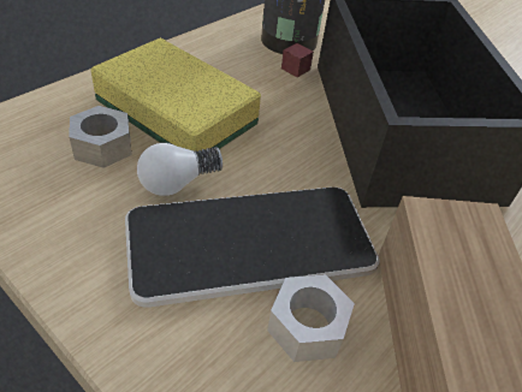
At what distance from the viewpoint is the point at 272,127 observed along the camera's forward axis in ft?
1.29

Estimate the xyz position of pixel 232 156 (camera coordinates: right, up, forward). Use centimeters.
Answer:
(-2.0, 2.8, 36.5)

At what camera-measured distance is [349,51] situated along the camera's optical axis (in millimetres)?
366

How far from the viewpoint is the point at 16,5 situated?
1.76 metres

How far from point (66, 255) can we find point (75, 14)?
169.8 centimetres

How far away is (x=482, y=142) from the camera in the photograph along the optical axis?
1.008 ft

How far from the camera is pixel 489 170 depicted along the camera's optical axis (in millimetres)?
325

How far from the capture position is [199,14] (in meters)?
1.84

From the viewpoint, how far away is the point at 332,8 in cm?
41.1

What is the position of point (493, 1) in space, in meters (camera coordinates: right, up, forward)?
(0.281, 0.234, 0.605)

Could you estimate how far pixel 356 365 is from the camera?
0.850 feet

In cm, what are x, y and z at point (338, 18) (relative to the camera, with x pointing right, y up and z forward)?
(6.1, 13.9, 39.3)

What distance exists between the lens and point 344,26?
14.86 inches
